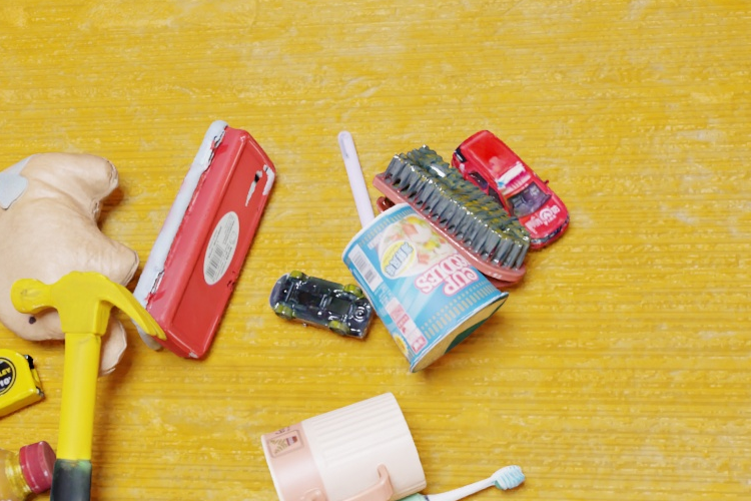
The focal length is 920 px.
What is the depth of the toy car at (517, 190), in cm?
79.1
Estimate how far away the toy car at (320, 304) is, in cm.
77.7
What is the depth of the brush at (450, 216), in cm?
77.3
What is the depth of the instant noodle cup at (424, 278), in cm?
72.9
